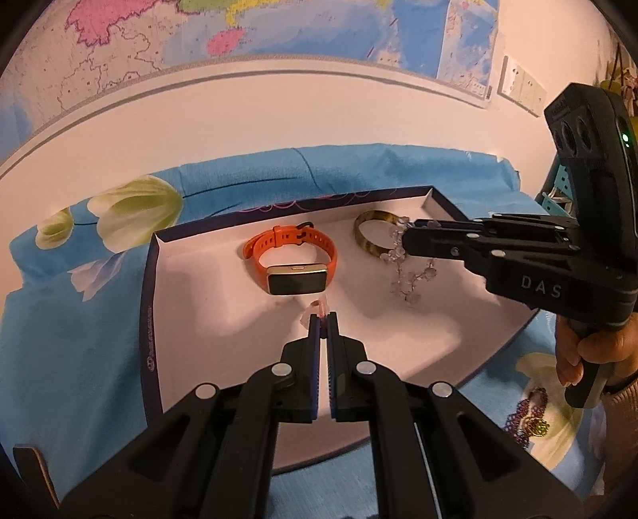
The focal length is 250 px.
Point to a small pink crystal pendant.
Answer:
(317, 310)

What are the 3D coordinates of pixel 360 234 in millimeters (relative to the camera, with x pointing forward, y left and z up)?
(220, -36, 21)

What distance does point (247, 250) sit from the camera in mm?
192

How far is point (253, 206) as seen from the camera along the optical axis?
268mm

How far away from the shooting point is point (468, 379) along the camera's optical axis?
0.379 feet

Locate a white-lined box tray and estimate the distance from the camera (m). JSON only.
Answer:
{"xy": [191, 288], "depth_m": 0.173}

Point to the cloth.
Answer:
[80, 339]

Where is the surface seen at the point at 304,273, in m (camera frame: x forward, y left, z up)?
(0.166, 0.011, -0.011)

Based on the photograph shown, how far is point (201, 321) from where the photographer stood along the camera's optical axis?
15.6cm

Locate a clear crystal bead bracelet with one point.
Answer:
[411,276]

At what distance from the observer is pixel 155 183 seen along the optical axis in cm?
21.2

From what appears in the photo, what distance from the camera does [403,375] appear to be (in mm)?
144

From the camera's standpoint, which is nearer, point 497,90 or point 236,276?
point 236,276

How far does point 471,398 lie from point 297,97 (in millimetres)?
322

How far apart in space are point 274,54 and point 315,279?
22.5 cm

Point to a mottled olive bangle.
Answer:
(369, 238)

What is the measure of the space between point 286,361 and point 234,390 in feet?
0.078

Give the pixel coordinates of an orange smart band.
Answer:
(293,260)

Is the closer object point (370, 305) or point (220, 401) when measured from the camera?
point (220, 401)

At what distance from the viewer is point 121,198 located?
0.200 meters

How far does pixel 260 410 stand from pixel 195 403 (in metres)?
0.022

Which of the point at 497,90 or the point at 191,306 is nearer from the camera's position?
the point at 191,306

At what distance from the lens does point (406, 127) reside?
0.301 meters
